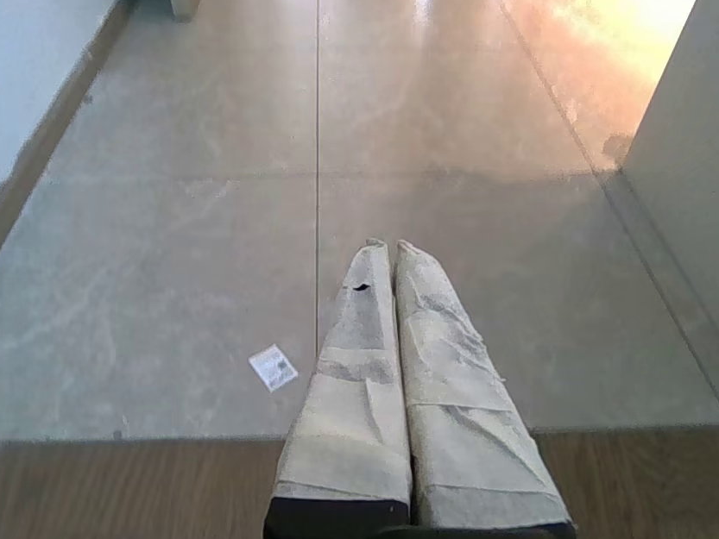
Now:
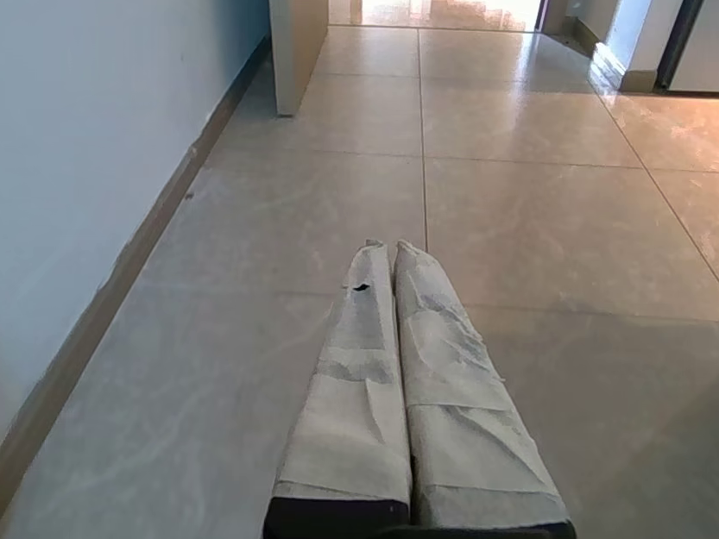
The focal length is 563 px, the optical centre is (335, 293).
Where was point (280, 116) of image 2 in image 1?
[176, 19]
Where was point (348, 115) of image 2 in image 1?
[245, 15]
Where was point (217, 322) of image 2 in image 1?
[121, 207]
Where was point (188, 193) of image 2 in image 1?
[87, 96]
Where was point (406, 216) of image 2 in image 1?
[299, 104]
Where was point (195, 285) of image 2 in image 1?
[98, 177]
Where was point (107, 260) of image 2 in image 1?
[6, 156]
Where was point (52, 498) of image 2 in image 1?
out of view
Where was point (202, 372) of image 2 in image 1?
[109, 249]
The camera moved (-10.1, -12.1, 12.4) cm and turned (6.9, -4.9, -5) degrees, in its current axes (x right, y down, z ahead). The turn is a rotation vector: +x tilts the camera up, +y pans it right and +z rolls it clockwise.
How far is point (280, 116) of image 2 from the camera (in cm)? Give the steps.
In image 1: (176, 19)
Lens distortion: small
Corrected for the turn = (176, 19) rotated by (-6.9, 4.9, 5) degrees = (253, 93)
Parallax in x = 253 - 280 = -27 px
Pixels from centre = 253 - 335 = -82 px
Depth = (focal length * move right - pixels from centre * move ahead) / parallax = (563 * (-10.1) - (-82) * 12.4) / (-27) = (-5686.3 - (-1016.8)) / (-27) = -4669.5 / (-27) = 172.9 cm
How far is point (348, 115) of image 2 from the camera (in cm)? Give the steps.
In image 1: (245, 15)
Lens distortion: small
Corrected for the turn = (245, 15) rotated by (-6.9, 4.9, 5) degrees = (317, 92)
Parallax in x = 317 - 348 = -31 px
Pixels from centre = 317 - 335 = -18 px
Depth = (focal length * move right - pixels from centre * move ahead) / parallax = (563 * (-10.1) - (-18) * 12.4) / (-31) = (-5686.3 - (-223.2)) / (-31) = -5463.1 / (-31) = 176.2 cm
